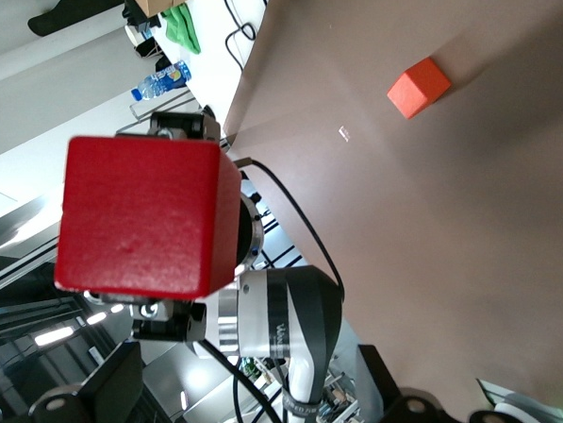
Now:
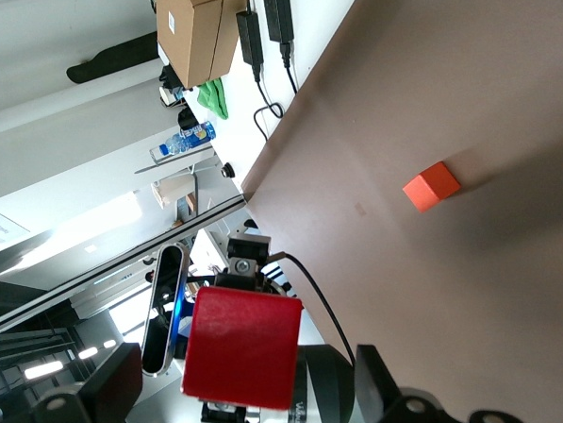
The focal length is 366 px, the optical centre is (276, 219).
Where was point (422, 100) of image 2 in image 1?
out of view
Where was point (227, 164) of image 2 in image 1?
[206, 107]
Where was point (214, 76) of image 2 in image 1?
[178, 1]
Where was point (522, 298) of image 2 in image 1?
[521, 204]
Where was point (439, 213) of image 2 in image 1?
[429, 119]
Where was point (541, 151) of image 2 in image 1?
[545, 18]
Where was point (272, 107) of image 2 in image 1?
[243, 28]
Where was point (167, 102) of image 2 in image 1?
[135, 43]
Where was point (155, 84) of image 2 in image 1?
[126, 33]
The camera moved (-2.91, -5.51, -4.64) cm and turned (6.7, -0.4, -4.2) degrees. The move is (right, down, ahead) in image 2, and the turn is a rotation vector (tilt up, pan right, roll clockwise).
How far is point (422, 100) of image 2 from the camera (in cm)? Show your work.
Same point in image 1: out of view, so can't triangulate
Depth: about 51.8 cm
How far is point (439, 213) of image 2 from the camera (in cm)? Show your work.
Same point in image 1: (429, 119)
Lens distortion: small
With the camera's turn undone = (429, 119) rotated by (-6.7, 0.4, 4.2) degrees = (434, 175)
Disparity in y = 175 - 213 = -38 px
Pixels from centre = 175 - 219 = -44 px
Depth = (focal length * move down - pixels from centre * move ahead) / disparity = (366 * (-5.51) - (-44) * (-4.64)) / (-38) = (-2016.66 - 204.16) / (-38) = -2220.82 / (-38) = 58.4 cm
